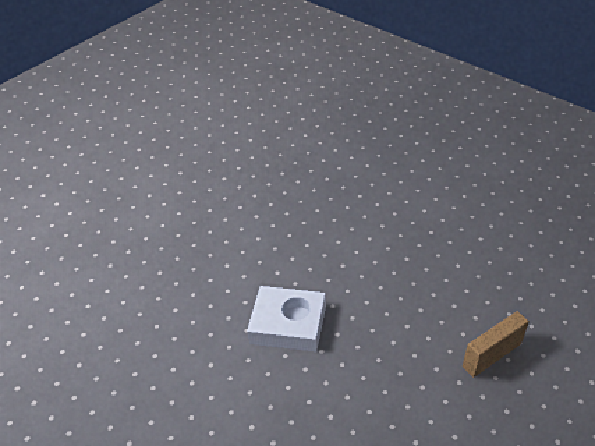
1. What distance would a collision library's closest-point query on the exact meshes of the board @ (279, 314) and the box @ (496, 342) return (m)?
0.126 m
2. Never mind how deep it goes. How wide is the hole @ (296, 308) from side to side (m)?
0.026 m
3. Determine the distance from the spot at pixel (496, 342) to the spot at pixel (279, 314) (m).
0.187 m
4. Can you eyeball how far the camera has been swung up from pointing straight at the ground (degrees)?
45°
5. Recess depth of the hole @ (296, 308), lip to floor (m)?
0.014 m
